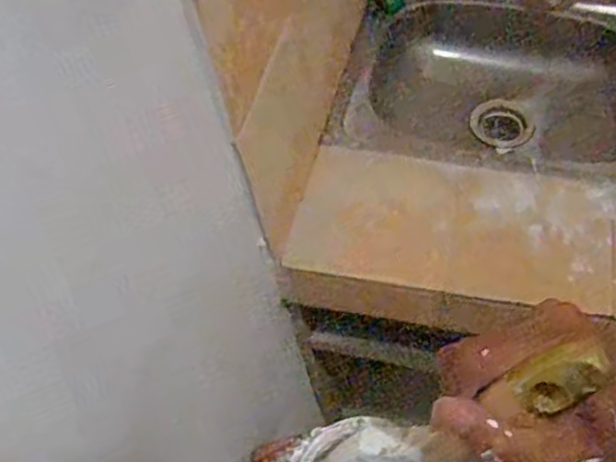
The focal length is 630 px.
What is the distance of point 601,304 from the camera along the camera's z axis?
2.292 feet

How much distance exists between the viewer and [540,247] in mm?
740

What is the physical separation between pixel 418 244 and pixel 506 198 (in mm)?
134

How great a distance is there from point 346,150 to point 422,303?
0.819ft

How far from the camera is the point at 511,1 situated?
3.301 ft

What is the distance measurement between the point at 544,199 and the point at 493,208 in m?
0.065

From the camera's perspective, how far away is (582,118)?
0.959 metres

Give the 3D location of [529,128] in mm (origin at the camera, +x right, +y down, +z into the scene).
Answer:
(372, -173, 1017)

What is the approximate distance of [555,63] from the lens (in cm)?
98.0

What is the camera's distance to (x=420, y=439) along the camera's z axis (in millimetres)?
292

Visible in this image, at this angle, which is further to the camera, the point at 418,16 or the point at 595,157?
the point at 418,16

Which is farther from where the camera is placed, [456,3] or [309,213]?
[456,3]

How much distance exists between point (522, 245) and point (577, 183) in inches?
4.68

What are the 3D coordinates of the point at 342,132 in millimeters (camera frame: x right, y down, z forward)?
(52, -139, 894)

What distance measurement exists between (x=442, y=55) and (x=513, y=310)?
55.0 centimetres

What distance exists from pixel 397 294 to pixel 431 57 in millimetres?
523

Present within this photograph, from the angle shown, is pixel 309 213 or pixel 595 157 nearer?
pixel 309 213

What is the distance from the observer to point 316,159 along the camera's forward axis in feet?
2.826

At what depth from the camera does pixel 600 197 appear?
76.3cm

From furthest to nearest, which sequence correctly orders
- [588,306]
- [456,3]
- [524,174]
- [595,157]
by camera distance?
1. [456,3]
2. [595,157]
3. [524,174]
4. [588,306]

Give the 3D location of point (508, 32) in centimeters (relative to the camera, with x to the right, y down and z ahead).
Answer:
(33.5, -33.2, 102.1)

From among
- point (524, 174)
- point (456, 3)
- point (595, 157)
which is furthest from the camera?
point (456, 3)

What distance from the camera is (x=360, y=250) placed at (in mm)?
776
